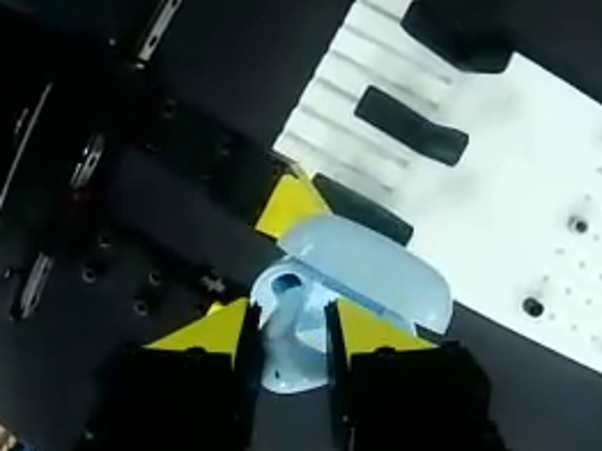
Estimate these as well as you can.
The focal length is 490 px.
In terms of distance to the camera, between pixel (237, 155) and pixel (479, 162) the larger belongs to pixel (479, 162).
Pixel (458, 240) sits 29.4 centimeters from the camera.
In this image, the depth of pixel (44, 334) is roughly 35.3 centimeters.
Straight-line distance, pixel (561, 367) to pixel (458, 240): 12.8 centimeters.
The distance between the camera and pixel (332, 205) comes out to 28.0 centimeters.
